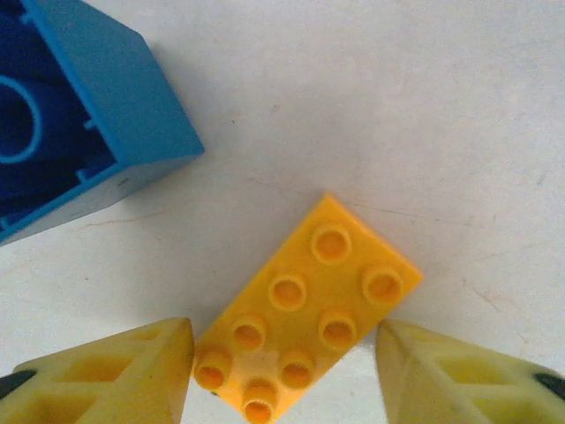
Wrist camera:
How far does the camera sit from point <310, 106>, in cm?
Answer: 8.6 cm
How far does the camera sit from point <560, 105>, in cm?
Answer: 8.1 cm
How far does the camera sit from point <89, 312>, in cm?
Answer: 10.5 cm
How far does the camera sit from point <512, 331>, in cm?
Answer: 9.4 cm
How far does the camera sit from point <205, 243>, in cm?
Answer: 9.7 cm
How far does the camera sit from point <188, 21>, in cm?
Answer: 8.4 cm
